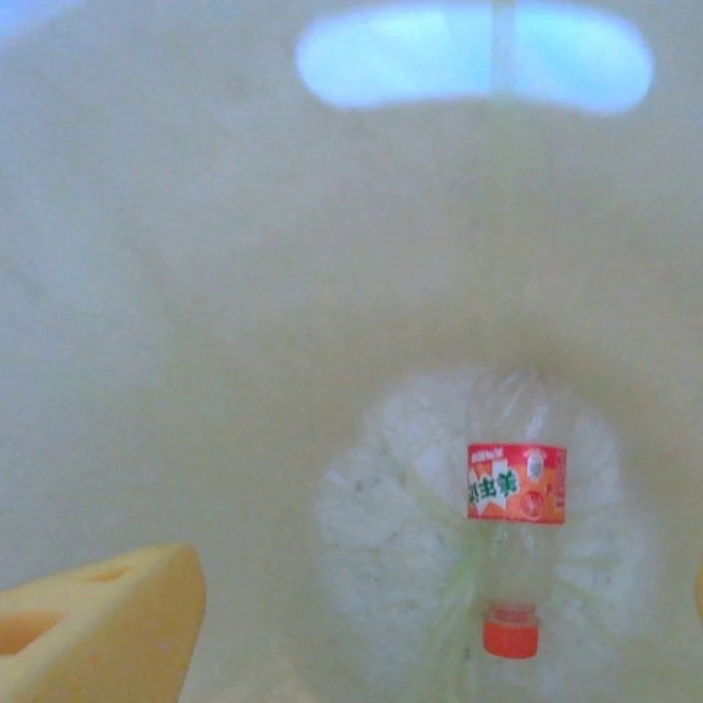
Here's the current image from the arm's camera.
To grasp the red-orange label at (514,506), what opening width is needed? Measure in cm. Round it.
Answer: roughly 5 centimeters
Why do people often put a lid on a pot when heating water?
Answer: A lid traps heat and steam, so the water boils faster.
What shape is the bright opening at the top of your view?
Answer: It is a wide, elongated oval with rounded ends.
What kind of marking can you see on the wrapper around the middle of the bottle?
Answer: It has large green characters on a white burst shape, upside down from your view.
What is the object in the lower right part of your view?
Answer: It is a clear plastic drink bottle.
